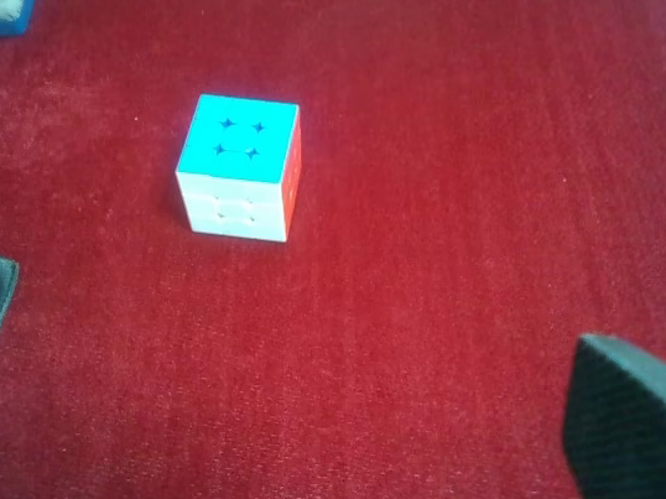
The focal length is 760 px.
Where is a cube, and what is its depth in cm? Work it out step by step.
Location: (239, 165)
Endpoints: (230, 236), (246, 99)
Size in pixels = √((246 − 230)² + (236 − 99)²) = 138 px
Real size ≈ 7.6 cm
Distance = focal length × real size / size in pixels = 760 × 7.6 / 138 = 41.9 cm
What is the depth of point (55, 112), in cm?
48.5
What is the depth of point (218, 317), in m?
0.402
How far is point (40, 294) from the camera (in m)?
0.413
